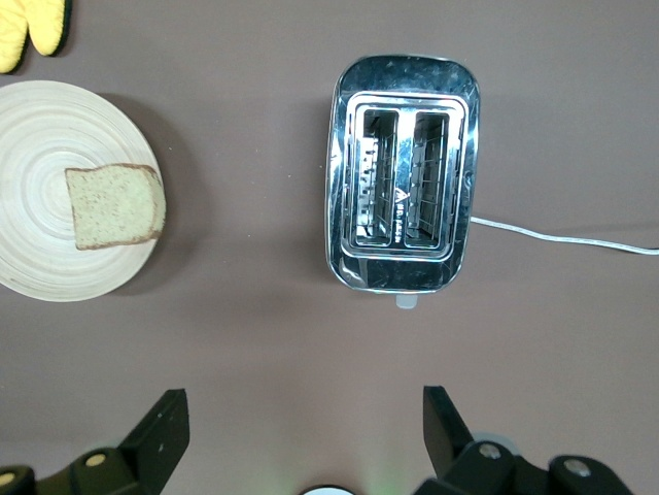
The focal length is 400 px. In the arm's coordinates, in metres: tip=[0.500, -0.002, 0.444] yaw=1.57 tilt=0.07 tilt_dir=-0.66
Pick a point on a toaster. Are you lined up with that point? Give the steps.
Toaster: at (404, 187)
Going straight down, the gripper lands at: (329, 262)
Offset right in the picture ≈ 0.079 m
Offset up in the picture ≈ 0.079 m
Picture right, in the arm's axes = (cos(yaw), sin(yaw)) = (cos(1.57), sin(1.57)) = (0.001, 1.000)
Picture up, in the arm's axes = (-sin(yaw), cos(yaw)) = (-1.000, 0.001)
Move = offset right · picture right + offset up · picture up = 0.079 · (0.001, 1.000) + 0.079 · (-1.000, 0.001) = (-0.079, 0.079) m
Target = tip + move = (0.500, -0.002) + (-0.079, 0.079) = (0.421, 0.077) m
Length of the move = √((-0.079)² + 0.079²) = 0.112 m
Lined up (within 0.02 m)? 0.112 ≥ 0.02, so no
